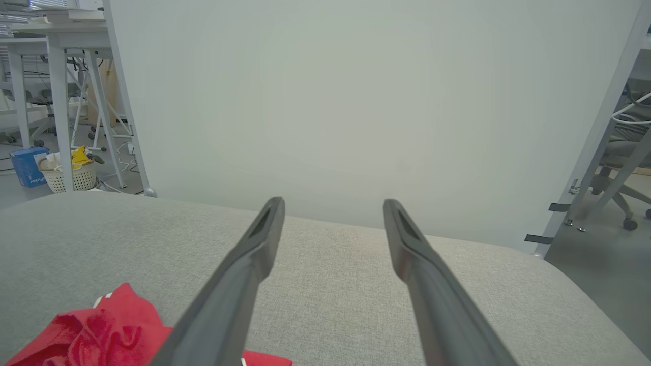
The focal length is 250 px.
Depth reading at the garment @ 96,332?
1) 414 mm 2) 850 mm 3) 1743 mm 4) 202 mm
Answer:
4
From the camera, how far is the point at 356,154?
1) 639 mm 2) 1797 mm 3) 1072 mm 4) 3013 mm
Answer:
1
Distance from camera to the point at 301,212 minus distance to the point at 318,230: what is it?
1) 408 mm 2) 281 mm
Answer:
2
